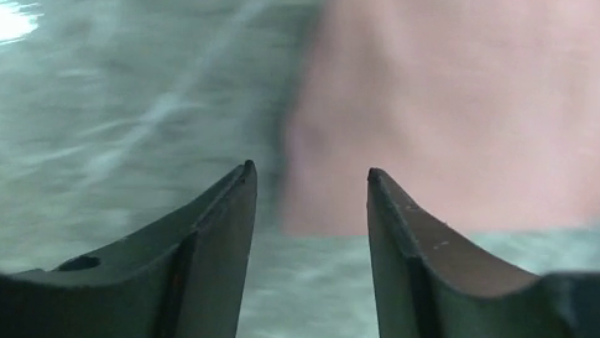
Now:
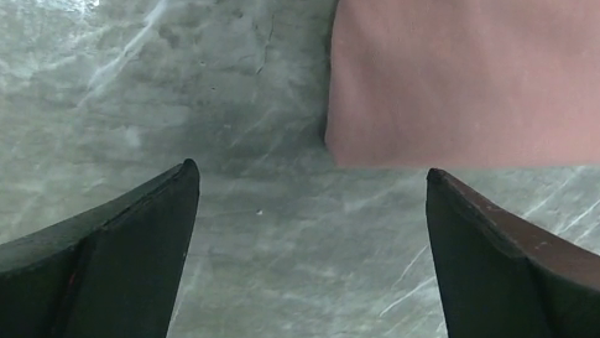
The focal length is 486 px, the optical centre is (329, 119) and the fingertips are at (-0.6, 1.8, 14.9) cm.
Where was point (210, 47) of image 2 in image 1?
[199, 141]
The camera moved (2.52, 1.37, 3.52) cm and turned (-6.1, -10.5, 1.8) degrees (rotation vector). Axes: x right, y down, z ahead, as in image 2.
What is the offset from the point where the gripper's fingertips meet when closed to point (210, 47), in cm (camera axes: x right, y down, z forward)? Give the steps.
Match in image 1: (199, 141)
Lens distortion: small
Without the rotation = (199, 141) rotated by (6.1, 10.5, -1.8) degrees = (291, 92)
Disparity in x = 291 − 210 = 81 px
Pixels from centre = 291 − 329 = -38 px
Depth = (focal length × move right − pixels from centre × move ahead) ÷ disparity = (486 × 2.52 − (-38) × 3.52) ÷ 81 = (1224.72 − (-133.76)) ÷ 81 = 1358.48 ÷ 81 = 16.8 cm
Right of the camera = (x − centre x) × depth ÷ focal length = (210 − 329) × 16.8 ÷ 486 = -4.1 cm
Down from the camera = (y − centre y) × depth ÷ focal length = (47 − 119) × 16.8 ÷ 486 = -2.5 cm
From the fingertips = (right, down, depth) − fingertips = (-4.1, -2.5, 16.8) − (-0.6, 1.8, 14.9) = (-3.5, -4.3, 1.9) cm
Would closing now pinch that exact spot? no
